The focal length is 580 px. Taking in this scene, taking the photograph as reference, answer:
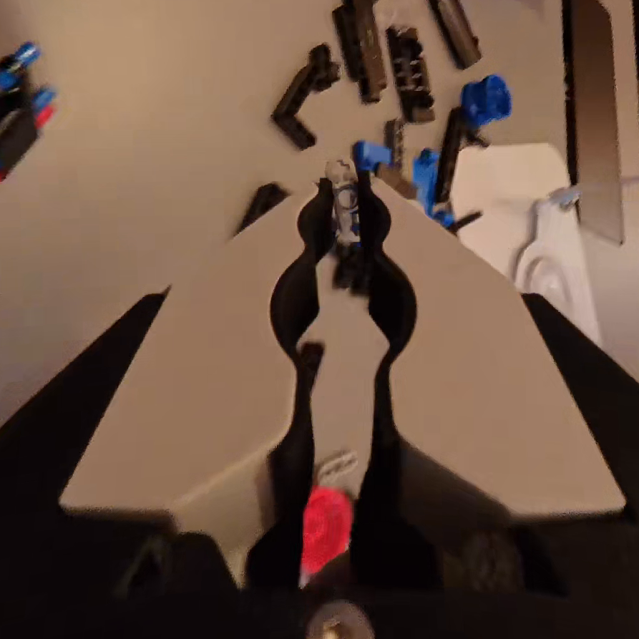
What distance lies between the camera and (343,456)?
27.3cm

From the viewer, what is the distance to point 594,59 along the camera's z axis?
51.3 cm

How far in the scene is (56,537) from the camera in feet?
0.216

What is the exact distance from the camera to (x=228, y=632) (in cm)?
5.4

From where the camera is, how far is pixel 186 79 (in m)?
0.227

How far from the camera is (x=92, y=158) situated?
0.202 meters
